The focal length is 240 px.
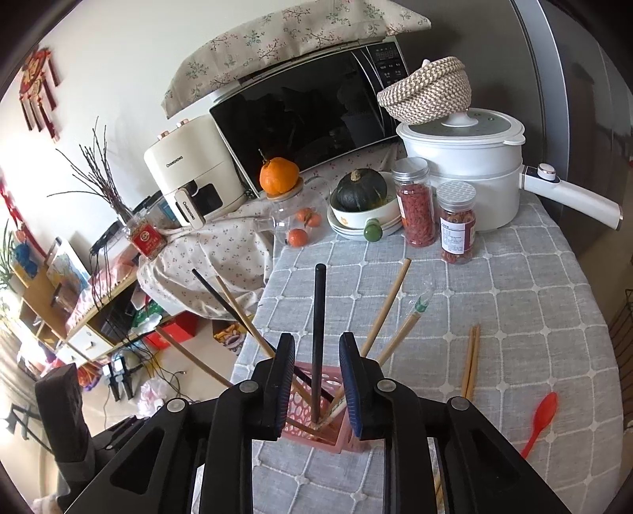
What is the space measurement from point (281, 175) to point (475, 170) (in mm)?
327

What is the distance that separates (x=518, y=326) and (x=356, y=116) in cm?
51.1

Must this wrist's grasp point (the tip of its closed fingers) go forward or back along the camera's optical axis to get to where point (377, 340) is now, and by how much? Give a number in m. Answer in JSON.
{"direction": "forward", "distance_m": 0.186}

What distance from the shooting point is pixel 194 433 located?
65 millimetres

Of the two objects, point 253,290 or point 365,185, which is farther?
point 253,290

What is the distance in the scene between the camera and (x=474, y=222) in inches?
11.23

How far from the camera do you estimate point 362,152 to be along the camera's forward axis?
546 millimetres

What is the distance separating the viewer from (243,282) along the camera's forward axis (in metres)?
0.69

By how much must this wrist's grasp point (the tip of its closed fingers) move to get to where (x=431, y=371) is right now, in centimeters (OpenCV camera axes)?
(13.4, 7.6, 12.6)

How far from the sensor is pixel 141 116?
541 mm

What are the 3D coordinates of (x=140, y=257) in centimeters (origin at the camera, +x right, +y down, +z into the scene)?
(-61.0, -7.1, 67.2)

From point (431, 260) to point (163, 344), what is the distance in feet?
3.76

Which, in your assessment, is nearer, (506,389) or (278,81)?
(506,389)

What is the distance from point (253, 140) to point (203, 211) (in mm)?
245

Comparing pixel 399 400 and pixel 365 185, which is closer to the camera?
pixel 399 400

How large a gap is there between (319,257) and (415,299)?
21.2cm

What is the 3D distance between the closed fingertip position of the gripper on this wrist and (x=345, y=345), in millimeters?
27

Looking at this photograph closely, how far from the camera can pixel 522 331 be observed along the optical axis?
0.23 metres

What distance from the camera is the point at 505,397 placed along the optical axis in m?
0.19

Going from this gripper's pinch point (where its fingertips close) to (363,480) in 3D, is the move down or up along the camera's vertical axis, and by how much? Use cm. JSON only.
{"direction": "down", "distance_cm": 18.4}

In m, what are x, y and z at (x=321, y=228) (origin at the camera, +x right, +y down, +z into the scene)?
(0.007, -0.111, 0.539)

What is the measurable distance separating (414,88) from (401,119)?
7.6 cm

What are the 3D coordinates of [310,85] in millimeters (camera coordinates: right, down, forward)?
(-16, -400, 391)

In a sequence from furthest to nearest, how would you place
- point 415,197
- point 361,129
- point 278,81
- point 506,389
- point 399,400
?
point 361,129, point 278,81, point 415,197, point 506,389, point 399,400

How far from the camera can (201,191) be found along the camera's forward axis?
549 mm

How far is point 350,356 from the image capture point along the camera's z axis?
96 millimetres

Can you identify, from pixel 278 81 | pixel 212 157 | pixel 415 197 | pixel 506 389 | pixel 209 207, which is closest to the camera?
pixel 506 389
